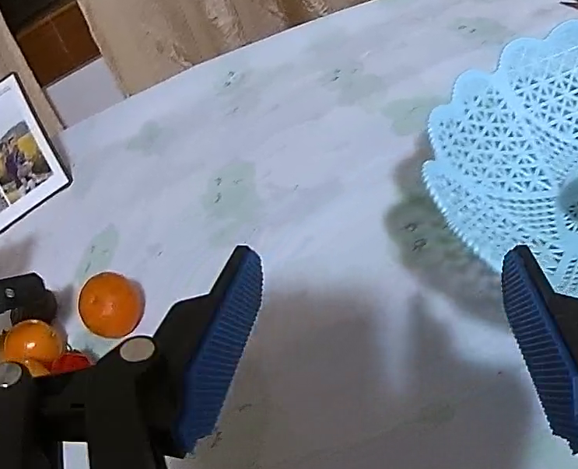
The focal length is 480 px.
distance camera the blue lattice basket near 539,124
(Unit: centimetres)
It's about 23.1 centimetres away.
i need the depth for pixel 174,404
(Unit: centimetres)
Roughly 7.8 centimetres.
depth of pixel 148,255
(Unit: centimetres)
33.6 centimetres.
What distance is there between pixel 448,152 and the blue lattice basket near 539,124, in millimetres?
I get 72 millimetres.
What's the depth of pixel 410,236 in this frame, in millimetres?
Close to 246 millimetres.
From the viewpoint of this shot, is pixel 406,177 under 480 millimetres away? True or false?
true
